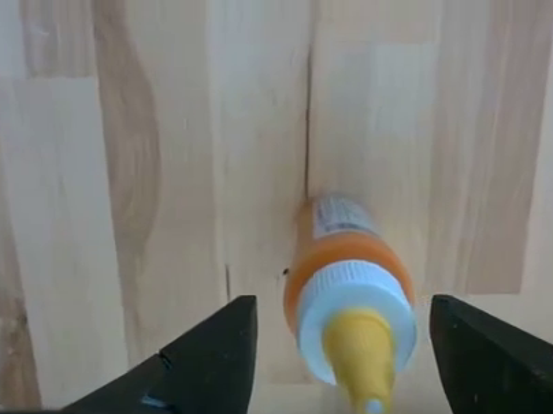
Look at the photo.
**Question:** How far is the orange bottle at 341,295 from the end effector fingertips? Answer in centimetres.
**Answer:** 1.4

